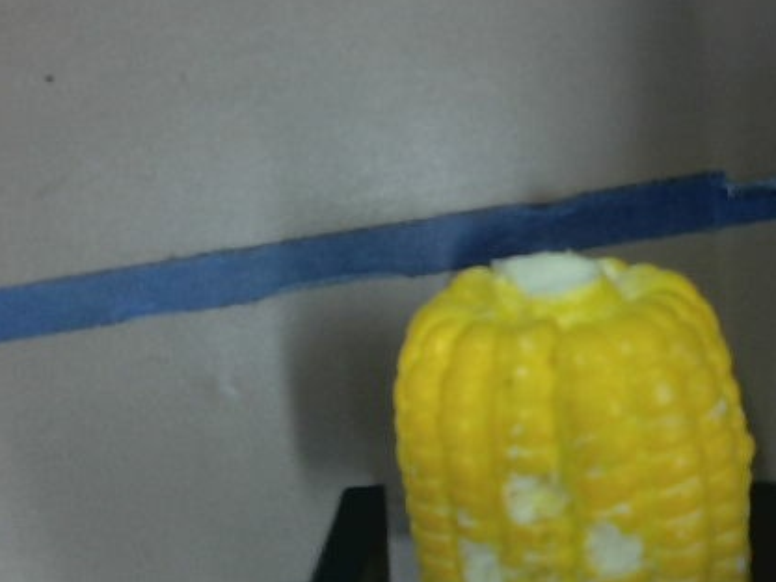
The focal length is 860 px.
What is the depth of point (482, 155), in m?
0.153
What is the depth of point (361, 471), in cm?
16.7
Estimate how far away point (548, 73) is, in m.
0.149
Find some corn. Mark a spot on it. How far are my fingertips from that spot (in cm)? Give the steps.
Where the fingertips would meet: pixel (559, 527), depth ≈ 16.0 cm
Corn: pixel (575, 443), depth ≈ 10.5 cm
Ahead = object depth - fingertip depth = 10.5 - 16.0 = -5.5 cm
Right of the fingertips ≈ -0.2 cm
Down from the fingertips ≈ -3.0 cm
Straight-line distance = sqrt(ahead^2 + right^2 + down^2) = sqrt((-5.5)^2 + (-0.2)^2 + (-3.0)^2) = 6.3 cm
